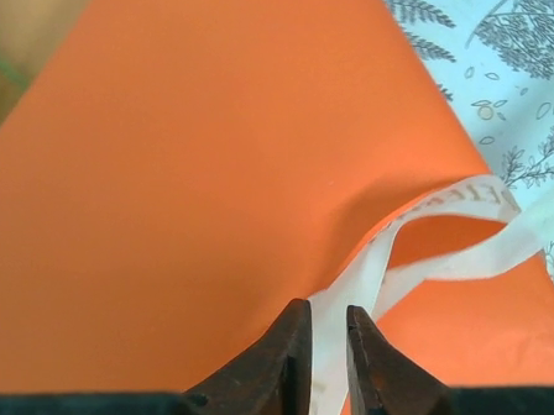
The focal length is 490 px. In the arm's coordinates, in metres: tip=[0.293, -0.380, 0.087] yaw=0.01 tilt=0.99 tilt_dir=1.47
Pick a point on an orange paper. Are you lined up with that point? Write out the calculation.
Orange paper: pixel (179, 177)
Spot straight below the gripper: (315, 311)
Offset right in the image ≈ -0.051 m
Offset up in the image ≈ 0.050 m
Image right, in the arm's axes = (cos(yaw), sin(yaw)) = (cos(0.01), sin(0.01)) = (1.000, 0.010)
Image up, in the arm's axes = (-sin(yaw), cos(yaw)) = (-0.010, 1.000)
Move = offset right × image right + offset up × image up = -0.051 × (1.000, 0.010) + 0.050 × (-0.010, 1.000) = (-0.051, 0.049) m
Target = tip + move = (0.293, -0.380) + (-0.051, 0.049) = (0.242, -0.331) m
Distance to move = √((-0.051)² + 0.049²) = 0.071 m
Lined up (within 0.02 m)? 0.071 ≥ 0.02, so no
